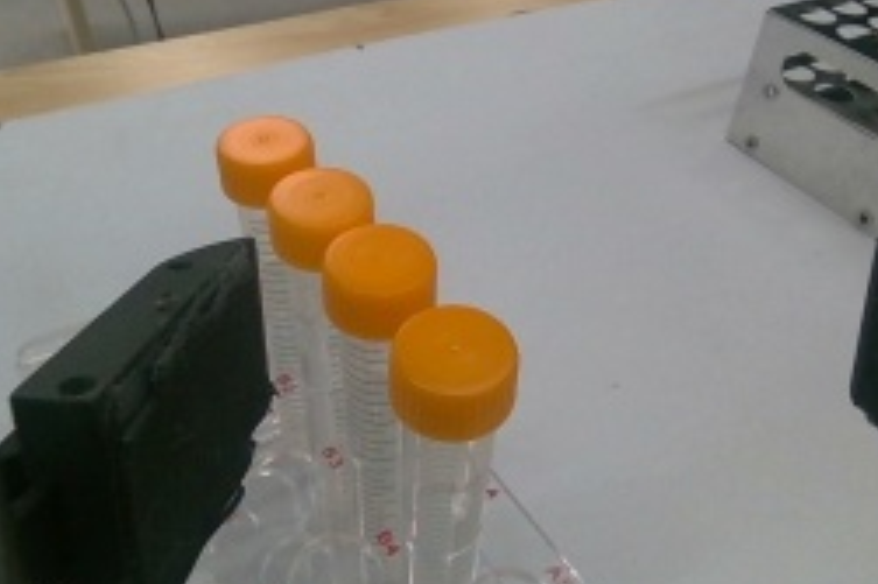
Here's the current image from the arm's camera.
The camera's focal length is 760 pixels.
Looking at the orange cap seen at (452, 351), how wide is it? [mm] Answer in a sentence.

For the orange cap seen at (452, 351), the width is 19 mm.

